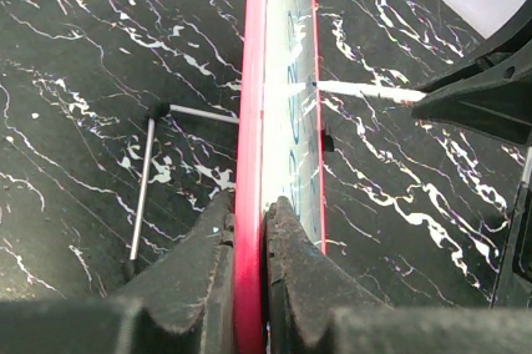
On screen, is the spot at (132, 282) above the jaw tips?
No.
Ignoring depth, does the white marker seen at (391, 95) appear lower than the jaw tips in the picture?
No.
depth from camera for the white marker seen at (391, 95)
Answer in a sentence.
The range from the camera to the white marker seen at (391, 95) is 39.2 cm.
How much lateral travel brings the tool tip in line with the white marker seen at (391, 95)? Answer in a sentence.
Laterally, the white marker seen at (391, 95) lies away from the gripper tips by 9.9 cm right.
